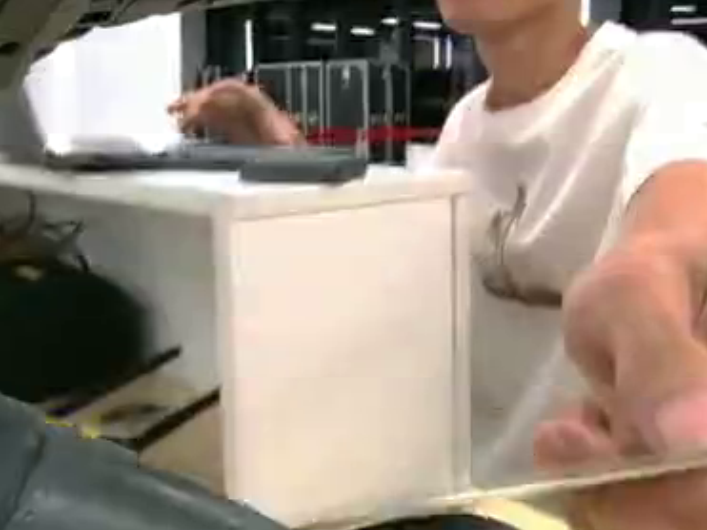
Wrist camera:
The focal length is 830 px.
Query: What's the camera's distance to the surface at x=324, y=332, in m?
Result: I'd estimate 0.524 m.
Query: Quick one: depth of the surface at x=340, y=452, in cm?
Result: It's 53.8 cm away.
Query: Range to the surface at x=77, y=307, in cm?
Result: The surface at x=77, y=307 sits about 79.9 cm away.
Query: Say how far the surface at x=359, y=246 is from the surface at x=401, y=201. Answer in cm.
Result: I'd say 4.3 cm.
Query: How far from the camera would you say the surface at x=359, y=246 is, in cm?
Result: 53.3 cm from the camera.
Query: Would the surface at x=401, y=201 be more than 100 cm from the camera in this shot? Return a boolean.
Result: False
